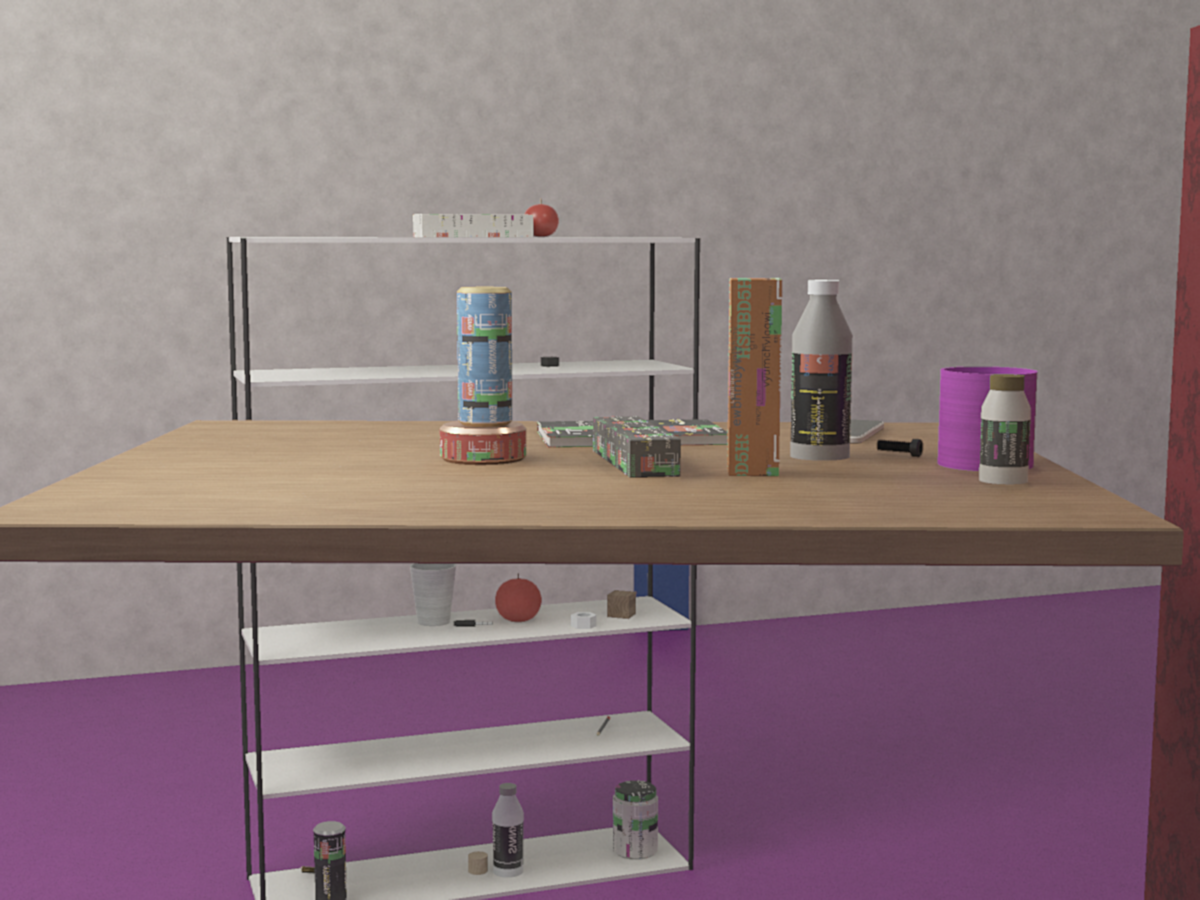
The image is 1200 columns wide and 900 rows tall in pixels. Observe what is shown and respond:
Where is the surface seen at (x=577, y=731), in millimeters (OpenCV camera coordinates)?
(-41, 514, 2820)

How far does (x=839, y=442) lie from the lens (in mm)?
1522

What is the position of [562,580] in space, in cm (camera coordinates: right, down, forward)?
(-10.6, 36.8, 435.2)

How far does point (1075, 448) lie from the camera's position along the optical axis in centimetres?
485.9

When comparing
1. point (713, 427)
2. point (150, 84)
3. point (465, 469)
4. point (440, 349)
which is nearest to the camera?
point (465, 469)

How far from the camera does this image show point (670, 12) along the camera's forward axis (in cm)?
423.5

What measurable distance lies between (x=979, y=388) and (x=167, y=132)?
289.3cm

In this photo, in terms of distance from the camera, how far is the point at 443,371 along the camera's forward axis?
2.599 metres

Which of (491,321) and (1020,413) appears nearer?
(1020,413)

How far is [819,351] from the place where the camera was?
1.507m

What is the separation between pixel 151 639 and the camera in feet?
13.124

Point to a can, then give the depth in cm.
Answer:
[484, 356], 148.3 cm

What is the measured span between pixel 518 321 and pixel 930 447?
2678mm

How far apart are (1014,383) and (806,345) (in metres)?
0.221

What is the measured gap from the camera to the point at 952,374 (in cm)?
146.3

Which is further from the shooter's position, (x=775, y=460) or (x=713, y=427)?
(x=713, y=427)

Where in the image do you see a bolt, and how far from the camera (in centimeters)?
(902, 447), 154.8 centimeters

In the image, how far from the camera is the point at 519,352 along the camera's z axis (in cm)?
422.2

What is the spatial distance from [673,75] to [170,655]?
2.065 m
